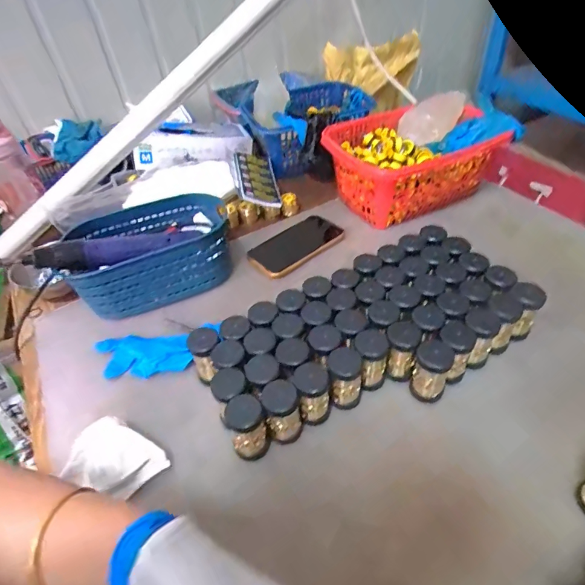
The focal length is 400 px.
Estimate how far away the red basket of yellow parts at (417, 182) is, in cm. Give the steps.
Endpoints: (338, 190), (513, 131)
Physical span ≈ 31.0 cm
Span in the image = √((513 − 338)² + (190 − 131)²) = 185 px
Depth = focal length × physical span / span in the image = 400 × 31.0 / 185 = 67.0 cm
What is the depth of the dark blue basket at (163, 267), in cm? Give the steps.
Endpoints: (64, 277), (228, 232)
Physical span ≈ 24.5 cm
Span in the image = √((228 − 64)² + (277 − 232)²) = 170 px
Depth = focal length × physical span / span in the image = 400 × 24.5 / 170 = 57.6 cm
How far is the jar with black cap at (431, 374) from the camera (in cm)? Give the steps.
Endpoints: (439, 340), (423, 402)
Physical span ≈ 6.6 cm
Span in the image = √((439 − 423)² + (402 − 340)²) = 64 px
Depth = focal length × physical span / span in the image = 400 × 6.6 / 64 = 41.2 cm
